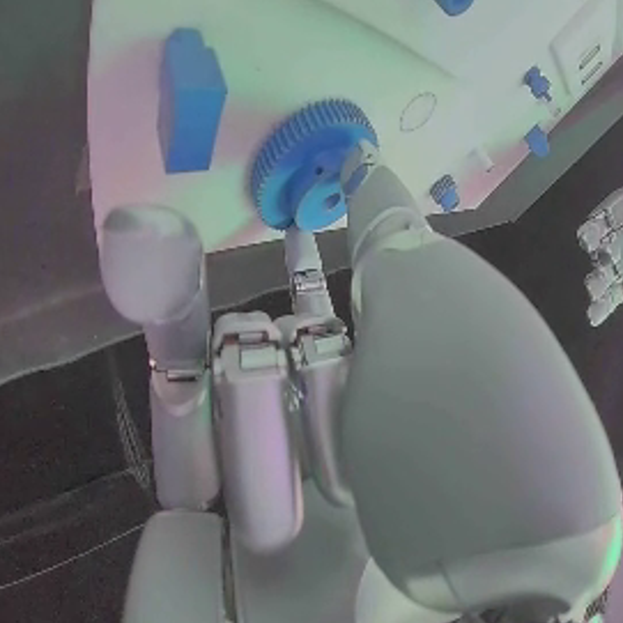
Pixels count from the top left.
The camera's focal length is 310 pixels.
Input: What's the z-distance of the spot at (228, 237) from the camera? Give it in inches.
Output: The camera is 6.2 inches from the spot at (228, 237).
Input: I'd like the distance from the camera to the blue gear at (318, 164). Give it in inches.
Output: That's 4.5 inches.
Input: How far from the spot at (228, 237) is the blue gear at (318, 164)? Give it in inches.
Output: ~2.5 inches
